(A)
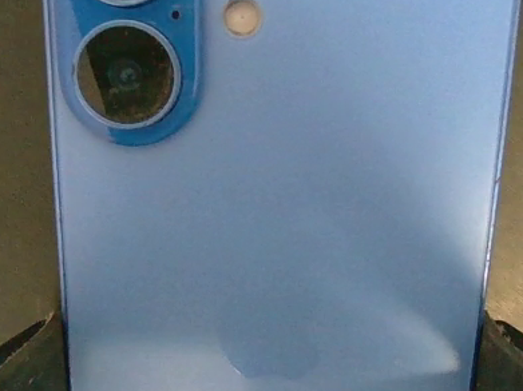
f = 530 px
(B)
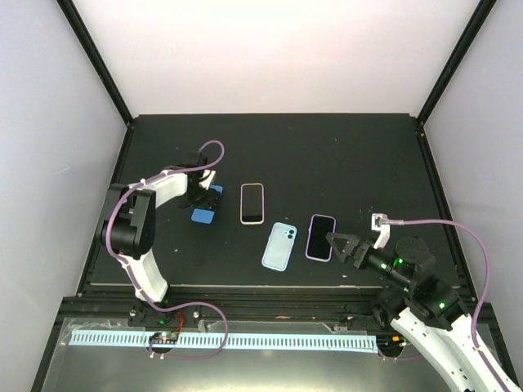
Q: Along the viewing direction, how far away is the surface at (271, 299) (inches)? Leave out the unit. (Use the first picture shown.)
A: 3.4
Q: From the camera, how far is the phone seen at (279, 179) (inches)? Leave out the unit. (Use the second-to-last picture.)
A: 3.2
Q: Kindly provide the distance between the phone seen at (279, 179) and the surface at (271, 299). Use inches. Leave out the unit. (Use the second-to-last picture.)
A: 0.8
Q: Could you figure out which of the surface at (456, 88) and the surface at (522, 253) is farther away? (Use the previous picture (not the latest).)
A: surface at (522, 253)
